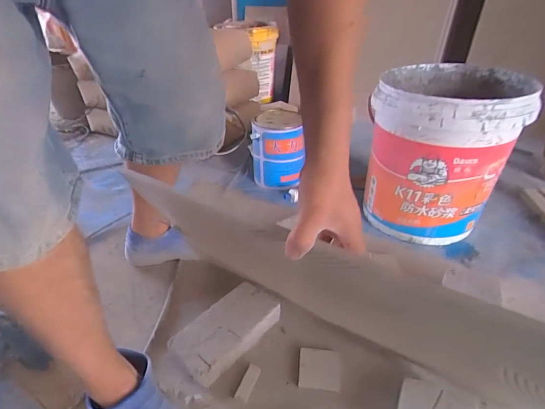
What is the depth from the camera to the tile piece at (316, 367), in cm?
57.8
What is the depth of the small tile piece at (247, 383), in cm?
56.4
